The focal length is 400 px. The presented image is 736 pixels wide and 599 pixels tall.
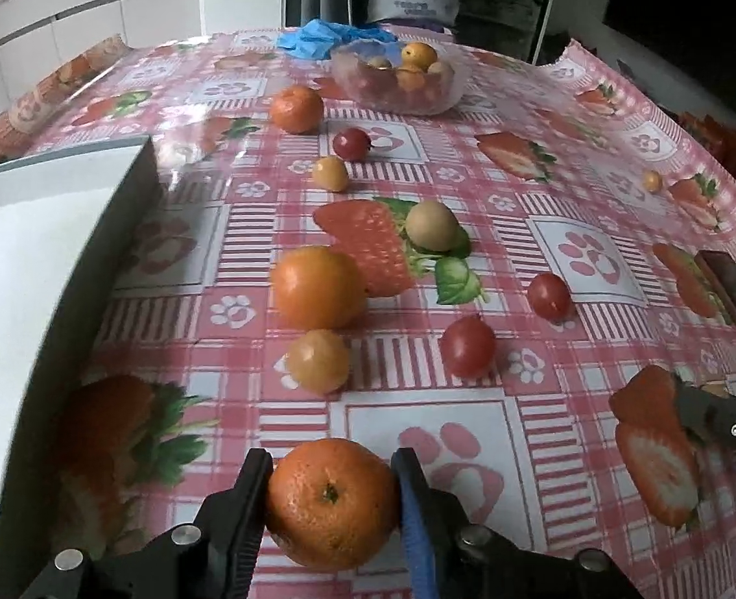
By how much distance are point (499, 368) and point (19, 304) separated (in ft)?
0.796

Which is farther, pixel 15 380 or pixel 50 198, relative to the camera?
pixel 50 198

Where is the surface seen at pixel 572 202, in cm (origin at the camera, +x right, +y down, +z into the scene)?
(15.8, -7.9, 27.5)

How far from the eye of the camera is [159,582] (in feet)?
0.176

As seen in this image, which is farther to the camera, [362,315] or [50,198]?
[50,198]

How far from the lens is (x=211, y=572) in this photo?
6.2cm

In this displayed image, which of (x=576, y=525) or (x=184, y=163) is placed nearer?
(x=576, y=525)

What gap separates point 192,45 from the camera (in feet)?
1.645

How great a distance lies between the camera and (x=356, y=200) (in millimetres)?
233

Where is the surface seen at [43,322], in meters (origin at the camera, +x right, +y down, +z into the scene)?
(-0.157, 0.005, 0.148)

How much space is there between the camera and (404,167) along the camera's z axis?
0.267 metres

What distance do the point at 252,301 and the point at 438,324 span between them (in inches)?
3.29

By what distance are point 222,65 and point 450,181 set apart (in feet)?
1.150

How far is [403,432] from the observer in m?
0.142

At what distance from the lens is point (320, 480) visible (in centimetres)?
9.3

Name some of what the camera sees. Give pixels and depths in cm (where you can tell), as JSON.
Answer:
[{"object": "small yellow fruit", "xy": [318, 361], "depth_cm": 13.9}, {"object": "clear bowl", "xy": [399, 83]}, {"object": "brown fruit", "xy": [432, 226], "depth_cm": 19.5}, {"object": "desk", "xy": [574, 250], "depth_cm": 23.2}, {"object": "grey tray", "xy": [4, 328], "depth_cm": 14.1}, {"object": "mandarin", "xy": [331, 513], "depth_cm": 8.8}]

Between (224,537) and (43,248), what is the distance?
21.4 centimetres

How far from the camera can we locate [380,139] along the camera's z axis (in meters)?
0.293
